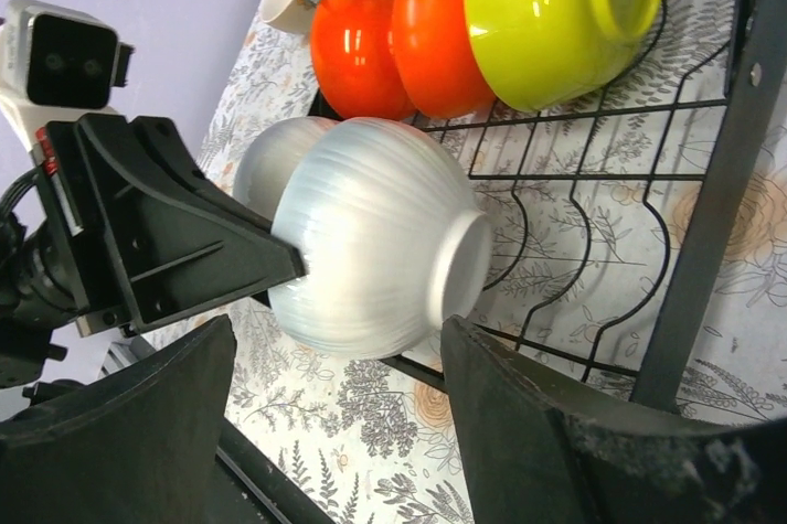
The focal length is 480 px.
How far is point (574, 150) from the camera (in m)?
0.280
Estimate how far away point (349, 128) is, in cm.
20.3
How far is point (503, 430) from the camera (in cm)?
9.2
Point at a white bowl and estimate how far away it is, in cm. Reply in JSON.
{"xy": [384, 223], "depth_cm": 18.1}
